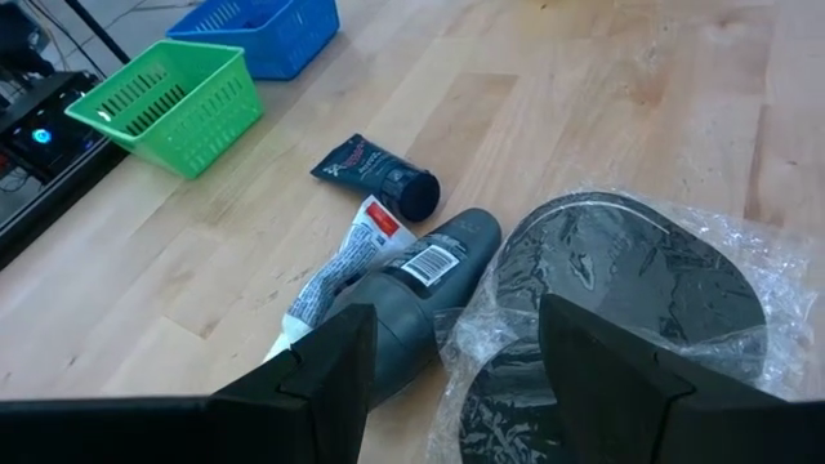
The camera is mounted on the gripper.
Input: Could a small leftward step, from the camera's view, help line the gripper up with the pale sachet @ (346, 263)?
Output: yes
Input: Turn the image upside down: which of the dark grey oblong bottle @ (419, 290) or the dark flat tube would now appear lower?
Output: the dark flat tube
